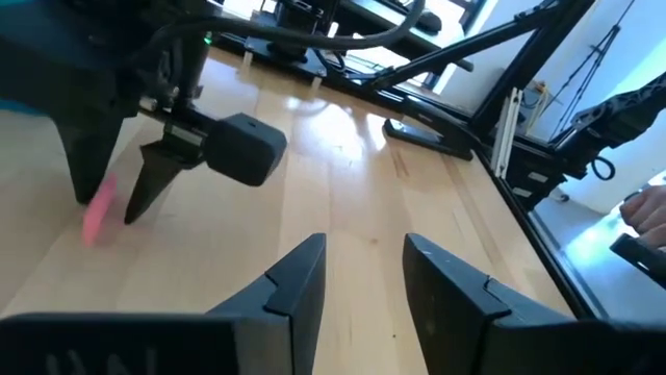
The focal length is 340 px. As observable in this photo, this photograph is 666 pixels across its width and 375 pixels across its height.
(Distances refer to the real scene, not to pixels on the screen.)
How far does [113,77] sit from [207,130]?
0.063 meters

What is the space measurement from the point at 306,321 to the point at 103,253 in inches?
8.07

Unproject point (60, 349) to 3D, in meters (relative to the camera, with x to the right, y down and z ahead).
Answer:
(-0.030, 0.017, 0.036)

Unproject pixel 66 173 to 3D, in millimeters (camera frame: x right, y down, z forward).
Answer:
(-203, -13, 250)

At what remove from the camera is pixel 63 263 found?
204 mm

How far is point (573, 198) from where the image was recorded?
9.538ft

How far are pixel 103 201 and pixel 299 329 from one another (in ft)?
0.744

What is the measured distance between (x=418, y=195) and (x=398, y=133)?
128 millimetres

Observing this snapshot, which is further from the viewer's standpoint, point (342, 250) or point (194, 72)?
point (342, 250)

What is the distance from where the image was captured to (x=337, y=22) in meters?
0.822

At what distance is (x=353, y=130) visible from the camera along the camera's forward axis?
1.568ft

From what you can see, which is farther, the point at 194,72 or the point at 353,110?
the point at 353,110

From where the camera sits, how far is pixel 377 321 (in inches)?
10.29

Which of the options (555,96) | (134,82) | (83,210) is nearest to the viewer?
(134,82)

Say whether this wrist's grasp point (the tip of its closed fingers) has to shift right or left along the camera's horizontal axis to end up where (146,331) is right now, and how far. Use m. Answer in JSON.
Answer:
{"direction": "left", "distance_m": 0.030}

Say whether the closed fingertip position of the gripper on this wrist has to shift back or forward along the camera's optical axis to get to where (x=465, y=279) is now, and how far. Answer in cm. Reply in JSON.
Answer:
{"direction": "back", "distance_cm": 3.8}

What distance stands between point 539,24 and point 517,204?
26.9 cm

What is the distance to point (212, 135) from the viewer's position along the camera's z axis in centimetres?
20.0

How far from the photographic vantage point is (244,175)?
208mm

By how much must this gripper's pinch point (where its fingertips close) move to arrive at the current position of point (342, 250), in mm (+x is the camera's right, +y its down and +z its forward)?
(-4, 34, 192)

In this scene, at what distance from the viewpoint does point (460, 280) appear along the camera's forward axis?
7.1cm

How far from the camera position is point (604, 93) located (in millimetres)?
3136

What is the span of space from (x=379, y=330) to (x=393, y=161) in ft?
0.826

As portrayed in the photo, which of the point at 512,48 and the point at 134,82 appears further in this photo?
the point at 512,48

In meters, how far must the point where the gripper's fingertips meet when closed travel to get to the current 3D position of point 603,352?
0.076

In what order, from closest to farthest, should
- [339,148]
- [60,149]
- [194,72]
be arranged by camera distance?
[194,72], [60,149], [339,148]

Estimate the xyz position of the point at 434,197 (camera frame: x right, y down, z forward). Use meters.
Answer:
(0.126, 0.008, 0.431)
